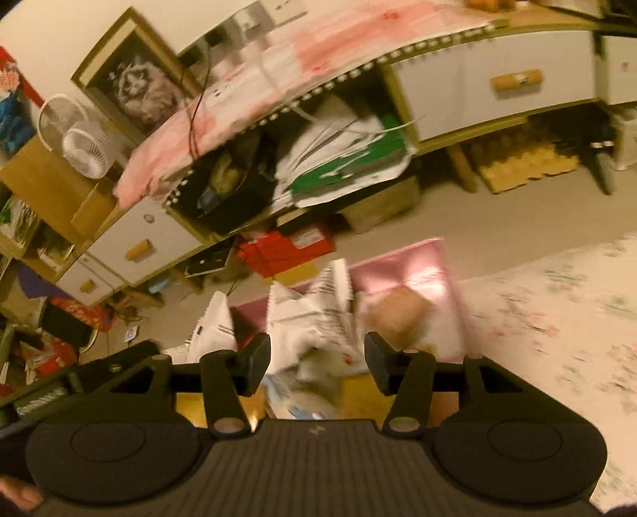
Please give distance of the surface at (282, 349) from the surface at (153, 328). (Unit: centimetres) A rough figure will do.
99 cm

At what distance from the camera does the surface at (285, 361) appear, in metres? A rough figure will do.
0.22 m

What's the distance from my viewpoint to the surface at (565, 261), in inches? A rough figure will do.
7 in

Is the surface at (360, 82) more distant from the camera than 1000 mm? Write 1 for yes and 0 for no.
0

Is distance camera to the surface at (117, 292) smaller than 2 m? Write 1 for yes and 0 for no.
1

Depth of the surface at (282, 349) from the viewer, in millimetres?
223 mm

